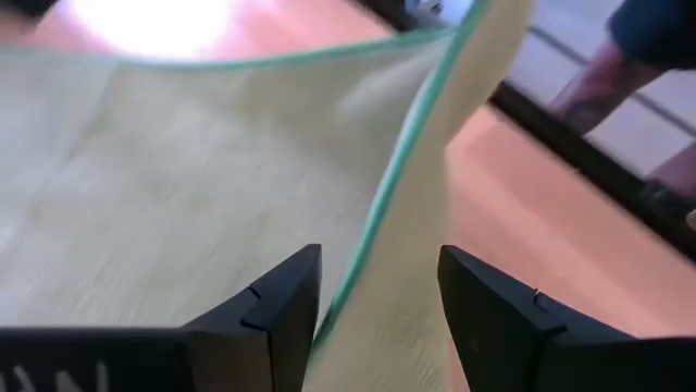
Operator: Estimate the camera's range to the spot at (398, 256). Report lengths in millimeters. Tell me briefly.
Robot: Somewhere near 169 millimetres.
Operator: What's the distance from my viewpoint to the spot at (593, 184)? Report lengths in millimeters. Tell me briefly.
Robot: Roughly 211 millimetres from the viewpoint.
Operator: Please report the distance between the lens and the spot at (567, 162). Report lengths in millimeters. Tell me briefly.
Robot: Close to 220 millimetres.
